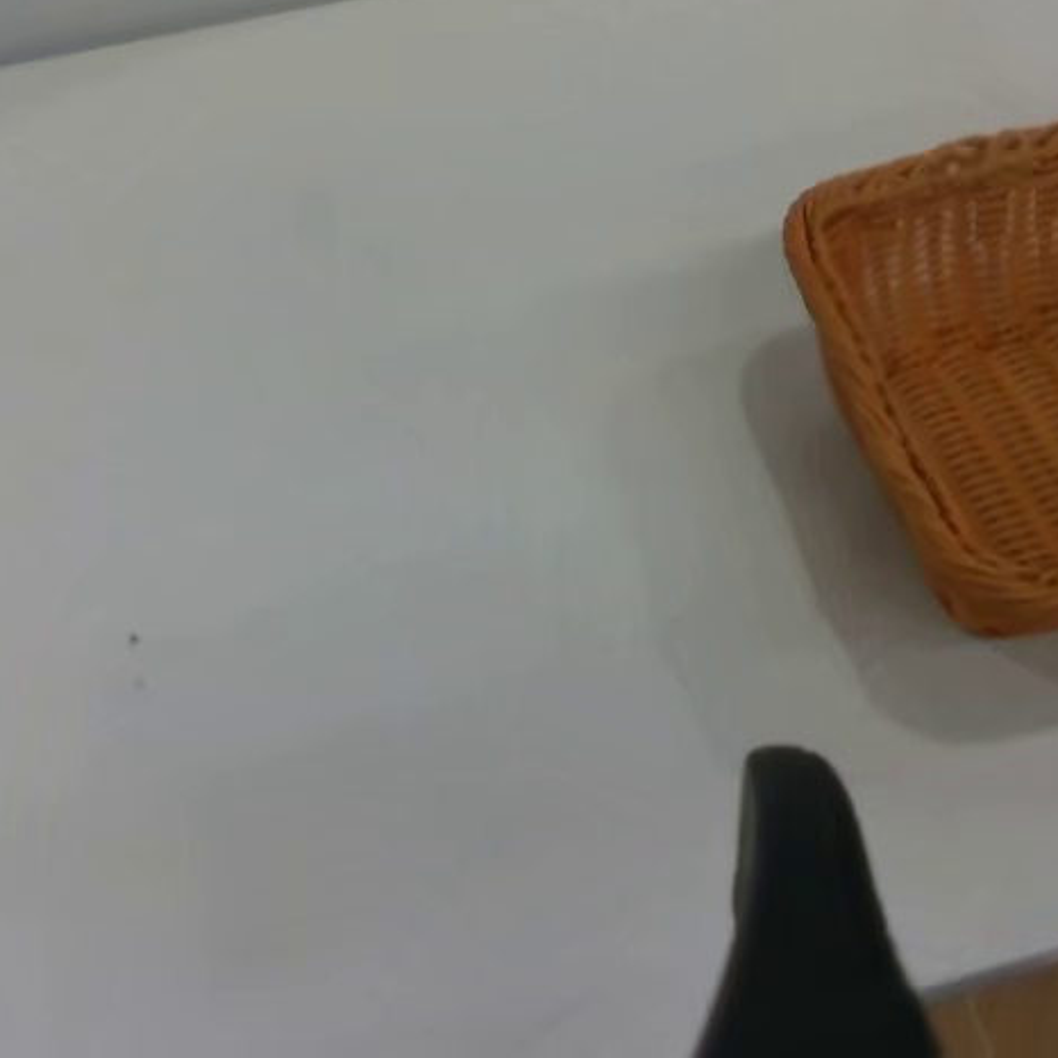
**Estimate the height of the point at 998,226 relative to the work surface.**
0.058 m

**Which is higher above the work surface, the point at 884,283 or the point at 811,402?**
the point at 884,283

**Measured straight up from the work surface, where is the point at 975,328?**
0.018 m

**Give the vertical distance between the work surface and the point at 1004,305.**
0.024 m

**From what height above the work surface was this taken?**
0.460 m

